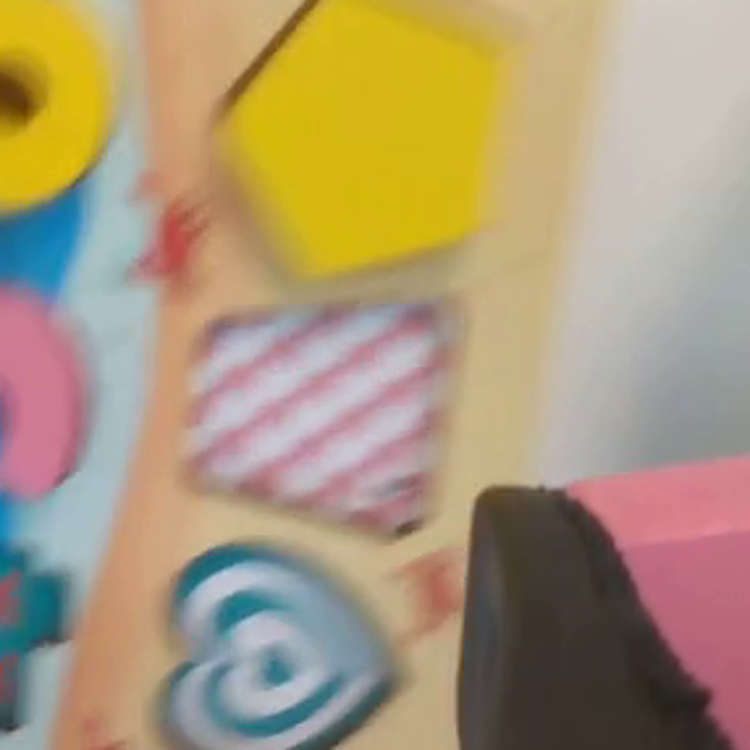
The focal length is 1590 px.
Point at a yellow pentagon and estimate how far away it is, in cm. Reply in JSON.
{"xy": [355, 132], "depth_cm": 19.8}
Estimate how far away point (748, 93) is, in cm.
20.1
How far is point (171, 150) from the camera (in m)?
0.207
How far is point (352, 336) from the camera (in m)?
0.214
